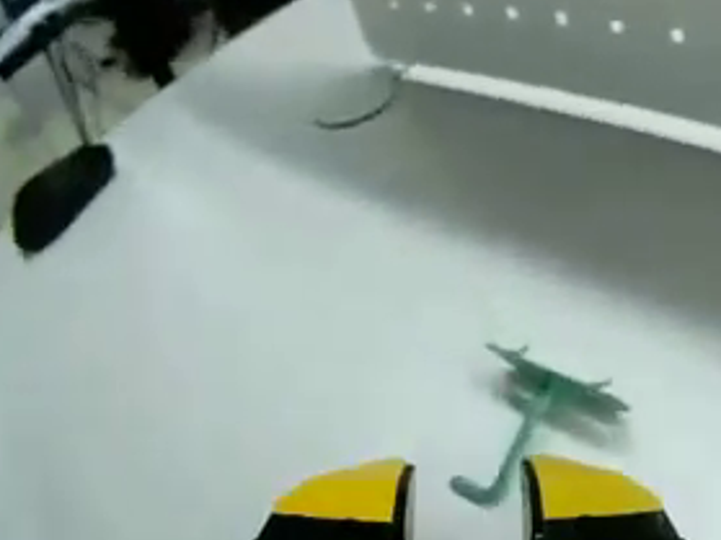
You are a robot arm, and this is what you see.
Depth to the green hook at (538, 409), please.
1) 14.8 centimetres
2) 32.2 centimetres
1
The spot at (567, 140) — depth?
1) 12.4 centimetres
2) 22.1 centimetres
2
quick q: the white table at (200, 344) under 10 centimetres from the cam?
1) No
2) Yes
1
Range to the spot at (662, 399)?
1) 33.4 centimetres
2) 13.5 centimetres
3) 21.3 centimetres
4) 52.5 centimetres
2
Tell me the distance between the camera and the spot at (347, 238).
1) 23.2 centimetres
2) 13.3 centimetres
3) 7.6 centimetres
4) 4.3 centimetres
1
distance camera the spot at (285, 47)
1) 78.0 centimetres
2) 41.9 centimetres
2
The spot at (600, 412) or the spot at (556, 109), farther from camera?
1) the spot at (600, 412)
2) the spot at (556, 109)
2
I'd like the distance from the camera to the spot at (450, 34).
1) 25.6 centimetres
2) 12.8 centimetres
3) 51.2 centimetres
1
